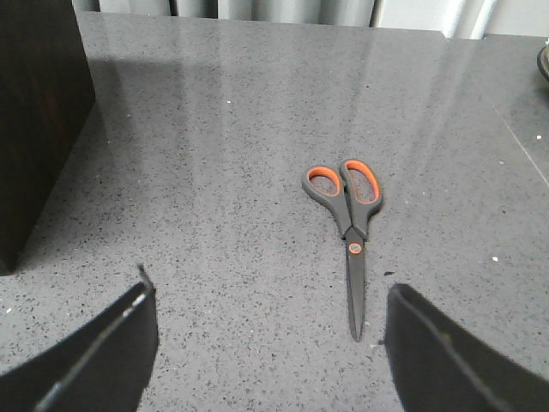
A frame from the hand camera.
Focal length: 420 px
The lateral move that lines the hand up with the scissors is 2.8in right.
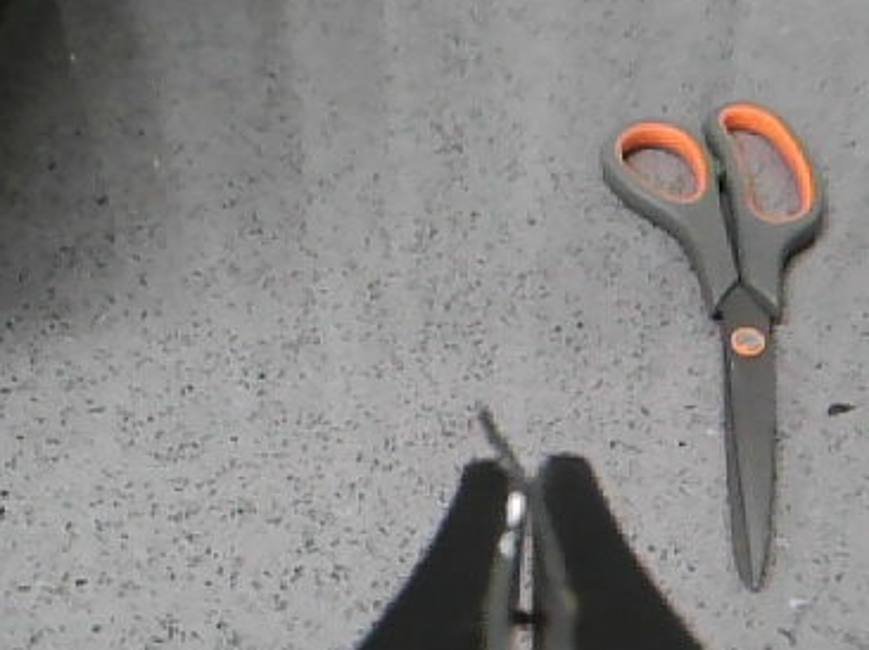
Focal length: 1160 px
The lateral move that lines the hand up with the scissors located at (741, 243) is 2.8in right.
